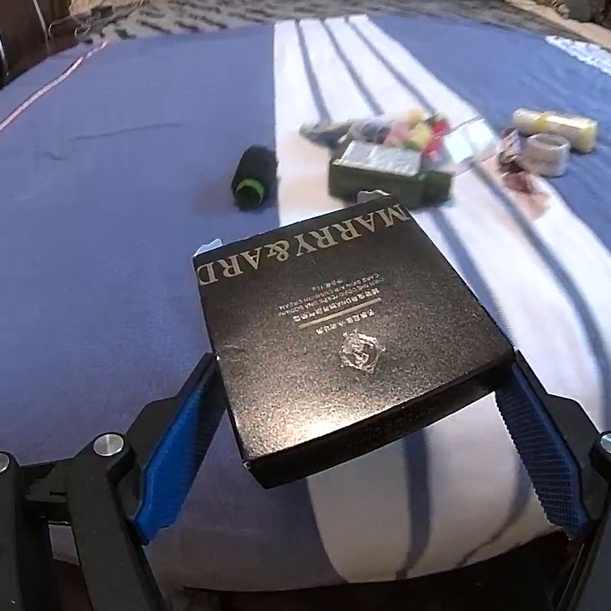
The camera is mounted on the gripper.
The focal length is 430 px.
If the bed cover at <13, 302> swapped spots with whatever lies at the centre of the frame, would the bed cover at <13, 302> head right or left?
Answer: right
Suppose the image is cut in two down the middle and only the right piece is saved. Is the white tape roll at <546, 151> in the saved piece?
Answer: yes
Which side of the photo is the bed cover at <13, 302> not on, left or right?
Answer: right
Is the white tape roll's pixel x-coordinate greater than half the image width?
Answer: yes
